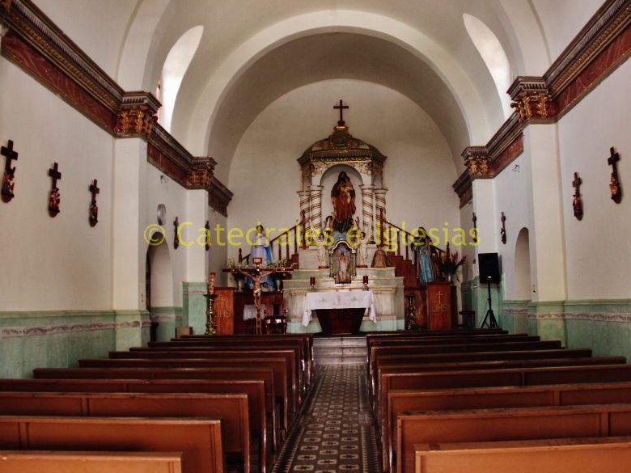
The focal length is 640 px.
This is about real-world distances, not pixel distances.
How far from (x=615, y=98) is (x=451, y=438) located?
5838mm

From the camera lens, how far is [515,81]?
9735 mm

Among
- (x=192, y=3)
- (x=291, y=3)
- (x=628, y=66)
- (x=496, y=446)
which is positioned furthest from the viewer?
(x=291, y=3)

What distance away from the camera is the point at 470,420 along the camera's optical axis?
3.35m

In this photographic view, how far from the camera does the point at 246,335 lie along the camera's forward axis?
10.8 metres

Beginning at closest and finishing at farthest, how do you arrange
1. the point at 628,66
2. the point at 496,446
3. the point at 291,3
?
1. the point at 496,446
2. the point at 628,66
3. the point at 291,3

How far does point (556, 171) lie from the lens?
9.69m

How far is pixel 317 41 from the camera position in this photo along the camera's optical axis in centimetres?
1492

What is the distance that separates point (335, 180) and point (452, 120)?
409cm

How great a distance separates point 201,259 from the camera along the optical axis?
13.9 meters

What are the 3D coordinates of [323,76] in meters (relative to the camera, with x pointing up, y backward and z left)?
(4.44, -17.62, -0.23)

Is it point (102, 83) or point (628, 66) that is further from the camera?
point (102, 83)

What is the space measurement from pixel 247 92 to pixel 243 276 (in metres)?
4.69

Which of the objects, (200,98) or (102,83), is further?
(200,98)

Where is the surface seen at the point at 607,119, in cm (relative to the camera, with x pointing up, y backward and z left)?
(145, -785, -360)

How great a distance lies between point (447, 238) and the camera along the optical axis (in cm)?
1776

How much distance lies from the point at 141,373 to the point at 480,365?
123 inches

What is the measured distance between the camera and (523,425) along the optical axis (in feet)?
11.0

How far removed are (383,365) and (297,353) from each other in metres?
2.15

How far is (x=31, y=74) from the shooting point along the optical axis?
24.3ft

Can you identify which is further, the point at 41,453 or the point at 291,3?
the point at 291,3

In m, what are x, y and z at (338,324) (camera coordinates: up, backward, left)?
(-2.00, -14.41, -0.52)

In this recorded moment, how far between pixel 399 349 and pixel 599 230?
3163 millimetres
